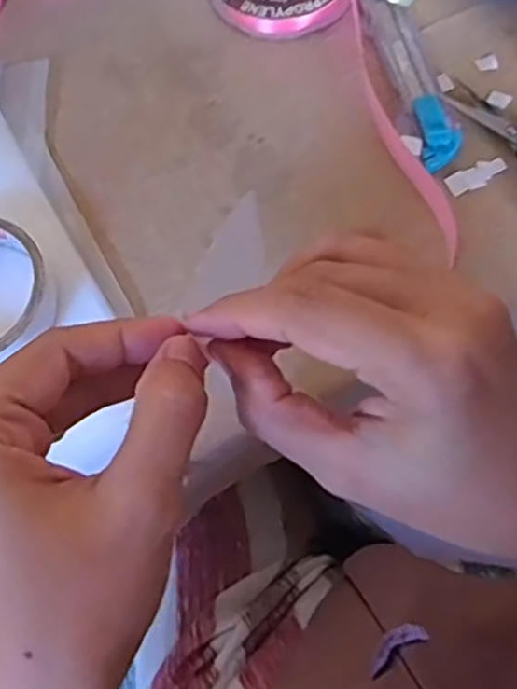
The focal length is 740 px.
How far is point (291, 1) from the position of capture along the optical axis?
1.463ft

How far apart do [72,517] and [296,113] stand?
315 millimetres

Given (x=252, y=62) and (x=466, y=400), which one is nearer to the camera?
(x=466, y=400)

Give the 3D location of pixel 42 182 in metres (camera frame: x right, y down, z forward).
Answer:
(-0.128, -0.096, 0.424)

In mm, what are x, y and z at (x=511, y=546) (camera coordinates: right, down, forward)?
(76, 60, 231)

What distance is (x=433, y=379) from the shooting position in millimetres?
189

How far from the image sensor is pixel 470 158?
1.391 feet

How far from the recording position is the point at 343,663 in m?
0.387

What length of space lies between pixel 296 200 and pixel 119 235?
0.103m

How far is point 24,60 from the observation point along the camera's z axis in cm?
46.0

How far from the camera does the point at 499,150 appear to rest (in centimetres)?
42.3

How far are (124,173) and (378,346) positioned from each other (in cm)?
27.7

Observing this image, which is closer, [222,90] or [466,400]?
[466,400]

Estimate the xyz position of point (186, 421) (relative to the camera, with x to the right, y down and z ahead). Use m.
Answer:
(-0.020, 0.021, 0.201)

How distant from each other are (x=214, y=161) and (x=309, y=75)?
82 mm

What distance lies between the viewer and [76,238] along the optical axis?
1.345ft

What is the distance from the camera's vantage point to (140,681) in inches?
18.27

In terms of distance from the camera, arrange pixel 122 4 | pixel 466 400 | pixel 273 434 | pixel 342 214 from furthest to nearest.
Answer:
pixel 122 4 > pixel 342 214 > pixel 273 434 > pixel 466 400

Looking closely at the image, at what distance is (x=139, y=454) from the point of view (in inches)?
7.67

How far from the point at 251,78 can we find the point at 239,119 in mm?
32

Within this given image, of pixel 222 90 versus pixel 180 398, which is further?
pixel 222 90

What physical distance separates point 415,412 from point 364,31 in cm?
34.1

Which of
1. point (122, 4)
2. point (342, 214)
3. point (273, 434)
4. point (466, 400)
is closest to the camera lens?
point (466, 400)
